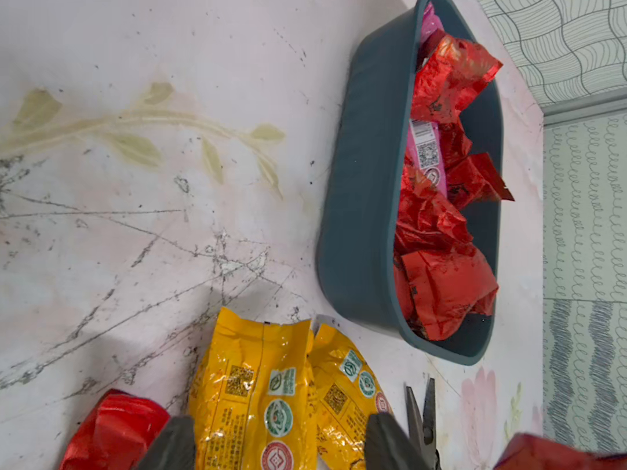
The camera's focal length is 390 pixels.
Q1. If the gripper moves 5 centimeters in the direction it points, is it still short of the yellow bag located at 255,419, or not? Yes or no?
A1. yes

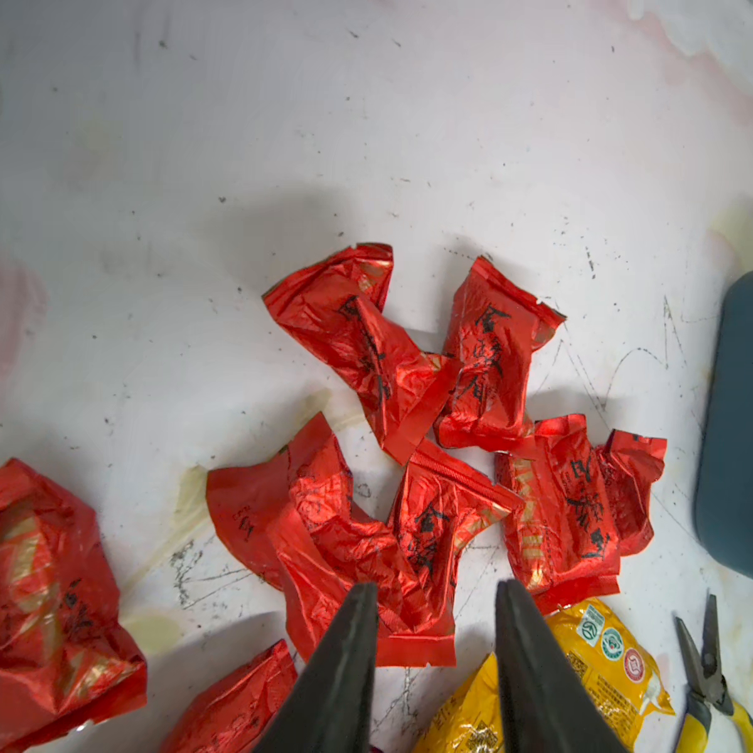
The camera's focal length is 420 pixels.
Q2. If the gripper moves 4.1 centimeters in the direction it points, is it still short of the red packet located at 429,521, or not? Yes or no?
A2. yes

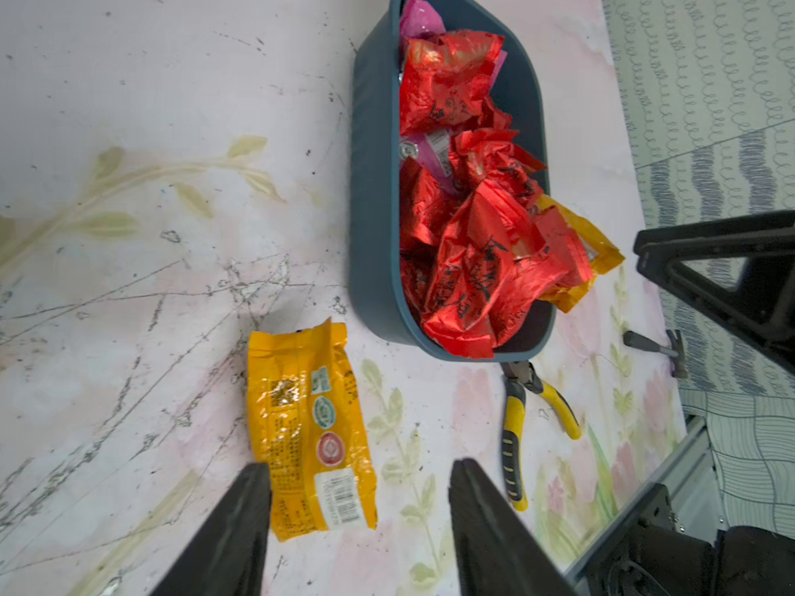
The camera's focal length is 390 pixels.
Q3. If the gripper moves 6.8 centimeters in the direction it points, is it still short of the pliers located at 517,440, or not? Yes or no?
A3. yes

